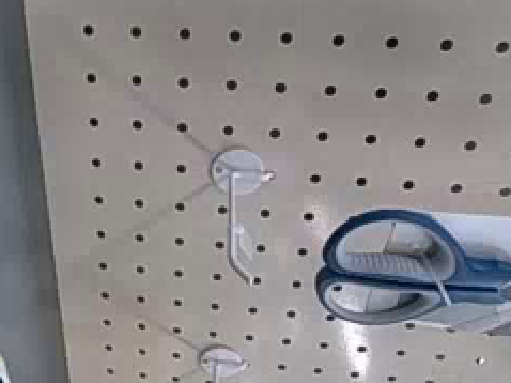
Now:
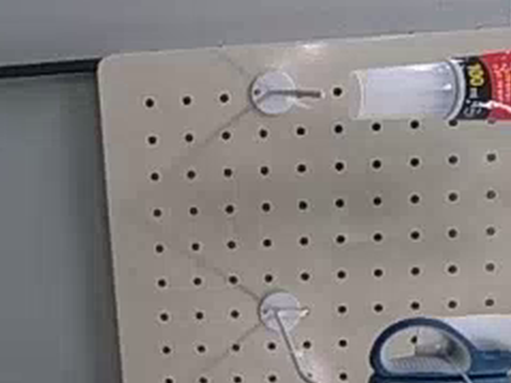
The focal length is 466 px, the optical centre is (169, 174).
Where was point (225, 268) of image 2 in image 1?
[173, 112]
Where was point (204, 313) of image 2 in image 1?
[144, 164]
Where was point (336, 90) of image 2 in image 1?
out of view
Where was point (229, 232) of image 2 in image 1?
[183, 65]
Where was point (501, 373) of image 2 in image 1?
[490, 287]
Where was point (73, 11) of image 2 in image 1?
out of view
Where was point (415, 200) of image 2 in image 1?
[447, 46]
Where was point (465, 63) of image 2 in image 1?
out of view
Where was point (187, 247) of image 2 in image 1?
[126, 80]
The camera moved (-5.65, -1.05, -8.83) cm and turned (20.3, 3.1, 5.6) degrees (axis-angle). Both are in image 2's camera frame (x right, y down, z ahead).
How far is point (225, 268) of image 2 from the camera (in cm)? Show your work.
Match in image 1: (173, 112)
Lens distortion: small
Corrected for the turn = (173, 112) rotated by (-20.3, -3.1, -5.6) degrees = (149, 280)
Parallax in x = 149 - 225 = -76 px
Pixels from centre = 149 - 169 = -20 px
Depth = (focal length * move right - pixels from centre * move ahead) / parallax = (466 * (-5.65) - (-20) * (-8.83)) / (-76) = (-2632.9 - 176.6) / (-76) = -2809.5 / (-76) = 37.0 cm
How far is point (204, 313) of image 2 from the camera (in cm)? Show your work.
Match in image 1: (144, 164)
Lens distortion: small
Corrected for the turn = (144, 164) rotated by (-20.3, -3.1, -5.6) degrees = (124, 339)
Parallax in x = 124 - 204 = -80 px
Pixels from centre = 124 - 169 = -45 px
Depth = (focal length * move right - pixels from centre * move ahead) / parallax = (466 * (-5.65) - (-45) * (-8.83)) / (-80) = (-2632.9 - 397.35) / (-80) = -3030.25 / (-80) = 37.9 cm
